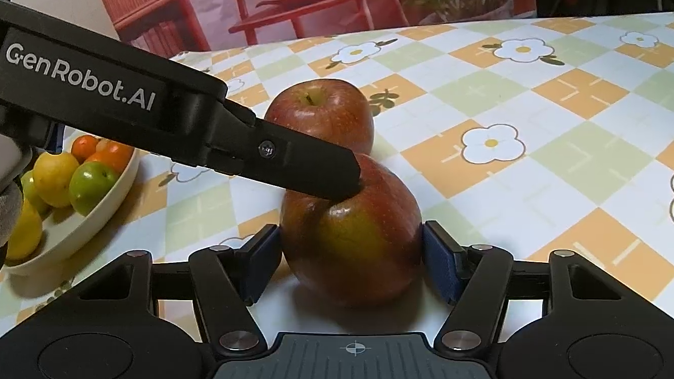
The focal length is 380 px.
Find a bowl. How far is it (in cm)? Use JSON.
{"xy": [80, 229], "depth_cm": 21.6}
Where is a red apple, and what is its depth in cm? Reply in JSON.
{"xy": [355, 250], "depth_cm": 11.3}
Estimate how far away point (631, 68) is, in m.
0.23
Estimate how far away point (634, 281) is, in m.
0.11
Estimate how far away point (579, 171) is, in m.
0.17
